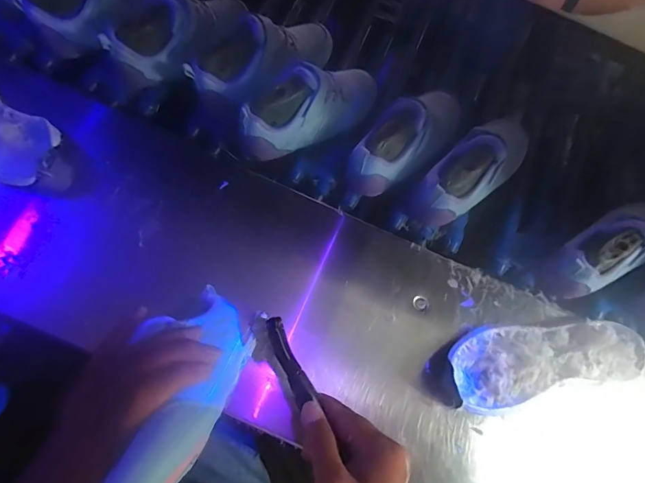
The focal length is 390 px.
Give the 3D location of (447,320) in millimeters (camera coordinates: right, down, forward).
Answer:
(134, 85, 425)

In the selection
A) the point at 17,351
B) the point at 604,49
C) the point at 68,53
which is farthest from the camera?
the point at 604,49

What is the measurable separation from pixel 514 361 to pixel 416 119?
272mm

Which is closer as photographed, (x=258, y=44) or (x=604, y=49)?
(x=258, y=44)

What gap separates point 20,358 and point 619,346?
2.153ft

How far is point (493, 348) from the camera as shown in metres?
0.401

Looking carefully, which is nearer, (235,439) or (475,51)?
(235,439)

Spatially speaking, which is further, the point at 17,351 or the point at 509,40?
the point at 509,40

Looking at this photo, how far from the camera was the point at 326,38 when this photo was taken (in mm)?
522

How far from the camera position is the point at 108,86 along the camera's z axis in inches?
18.99

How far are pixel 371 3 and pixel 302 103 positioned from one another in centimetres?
27.7

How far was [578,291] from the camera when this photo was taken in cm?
47.9

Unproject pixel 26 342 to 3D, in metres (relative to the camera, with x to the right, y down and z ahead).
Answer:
(-0.342, 0.116, 0.432)

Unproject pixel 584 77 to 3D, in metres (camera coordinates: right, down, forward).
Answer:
(0.382, -0.239, 0.600)

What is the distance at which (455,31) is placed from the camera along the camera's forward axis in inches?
24.07

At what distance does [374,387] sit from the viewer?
1.267 feet

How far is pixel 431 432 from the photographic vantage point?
38.0 cm

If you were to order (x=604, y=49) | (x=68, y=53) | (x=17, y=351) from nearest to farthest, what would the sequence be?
(x=17, y=351), (x=68, y=53), (x=604, y=49)

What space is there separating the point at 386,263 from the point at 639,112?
0.493 metres

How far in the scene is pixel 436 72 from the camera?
1.864 ft

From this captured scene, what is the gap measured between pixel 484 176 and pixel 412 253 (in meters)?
0.122

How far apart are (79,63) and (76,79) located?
20mm

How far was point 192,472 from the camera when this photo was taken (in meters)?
0.409
